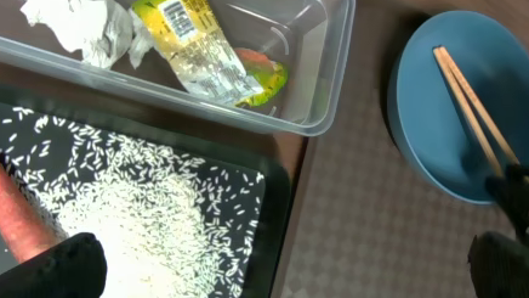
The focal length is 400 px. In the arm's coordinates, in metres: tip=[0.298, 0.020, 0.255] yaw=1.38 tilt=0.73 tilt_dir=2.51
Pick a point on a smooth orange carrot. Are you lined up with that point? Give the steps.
Smooth orange carrot: pixel (10, 217)
Going straight down, the gripper lands at: (174, 207)
Offset right in the picture ≈ -0.117 m
Offset up in the picture ≈ -0.006 m
Picture right, in the arm's axes = (cos(yaw), sin(yaw)) = (cos(1.38), sin(1.38)) = (0.190, 0.982)
Picture up, in the arm's axes = (-sin(yaw), cos(yaw)) = (-0.982, 0.190)
Move = offset right × picture right + offset up × picture up = -0.117 × (0.190, 0.982) + (-0.006) × (-0.982, 0.190) = (-0.016, -0.116) m
Goal = tip + move = (0.298, 0.020) + (-0.016, -0.116) = (0.282, -0.096) m
Distance to move = √((-0.016)² + (-0.116)²) = 0.117 m
Lined up (within 0.02 m)? 0.117 ≥ 0.02, so no
